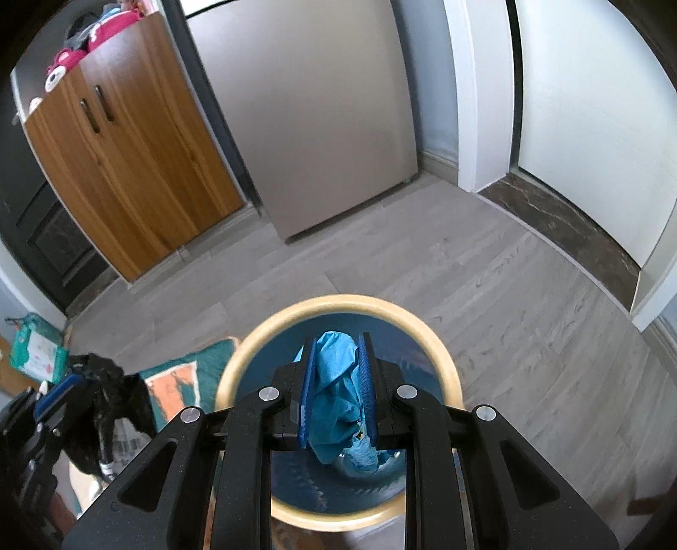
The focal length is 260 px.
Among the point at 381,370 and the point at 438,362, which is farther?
the point at 438,362

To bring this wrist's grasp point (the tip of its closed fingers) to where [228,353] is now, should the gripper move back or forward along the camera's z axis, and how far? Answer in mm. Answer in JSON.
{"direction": "forward", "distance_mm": 211}

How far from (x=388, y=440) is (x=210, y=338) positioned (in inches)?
28.13

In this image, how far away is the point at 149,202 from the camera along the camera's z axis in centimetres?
69.4

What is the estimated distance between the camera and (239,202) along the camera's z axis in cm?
89.4

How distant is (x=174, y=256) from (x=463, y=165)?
1.124m

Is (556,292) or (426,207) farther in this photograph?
(426,207)

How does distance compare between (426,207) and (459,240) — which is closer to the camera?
(459,240)

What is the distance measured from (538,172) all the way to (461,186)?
0.392m

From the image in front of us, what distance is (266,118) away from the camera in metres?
0.540

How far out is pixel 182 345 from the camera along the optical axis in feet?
2.174

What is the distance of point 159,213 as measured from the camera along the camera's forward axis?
2.420ft

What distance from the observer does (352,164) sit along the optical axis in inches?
29.13

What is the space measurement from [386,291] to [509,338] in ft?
1.043

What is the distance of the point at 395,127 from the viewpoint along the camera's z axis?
725mm

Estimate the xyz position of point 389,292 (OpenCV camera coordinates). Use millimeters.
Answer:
(122, 31, 628)

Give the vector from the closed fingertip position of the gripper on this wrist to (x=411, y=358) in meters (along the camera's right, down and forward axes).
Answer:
(0.083, 0.055, 0.156)

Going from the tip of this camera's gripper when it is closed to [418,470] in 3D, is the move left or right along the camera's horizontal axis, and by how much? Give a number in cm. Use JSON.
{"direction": "right", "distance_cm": 1.9}

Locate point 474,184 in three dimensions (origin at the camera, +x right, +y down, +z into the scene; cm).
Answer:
(47.6, -33.4, 78.0)

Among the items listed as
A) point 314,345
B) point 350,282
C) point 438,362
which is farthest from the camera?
point 350,282

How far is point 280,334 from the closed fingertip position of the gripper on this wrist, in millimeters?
199

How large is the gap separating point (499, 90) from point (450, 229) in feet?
1.768

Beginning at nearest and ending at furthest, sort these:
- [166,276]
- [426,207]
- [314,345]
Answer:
[314,345], [426,207], [166,276]

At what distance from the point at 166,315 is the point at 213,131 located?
2.119 feet

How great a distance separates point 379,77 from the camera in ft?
1.933

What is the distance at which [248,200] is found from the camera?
3.015 feet

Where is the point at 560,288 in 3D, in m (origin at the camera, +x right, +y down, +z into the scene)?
(0.579, 0.024, 0.496)
